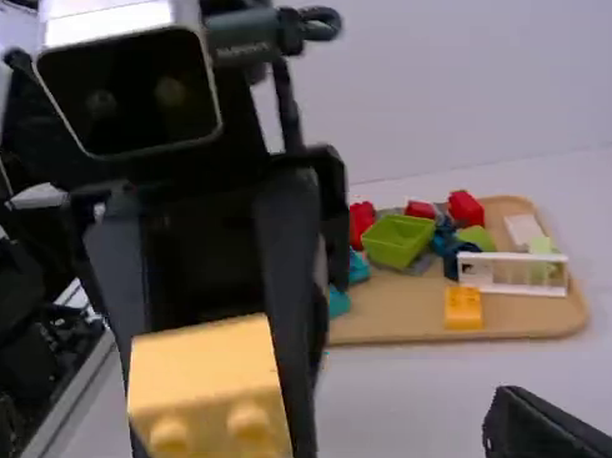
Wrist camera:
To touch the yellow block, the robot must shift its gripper 0.9 centimetres left, 0.1 centimetres up and 0.3 centimetres forward.
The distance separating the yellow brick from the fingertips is 41.8 centimetres.
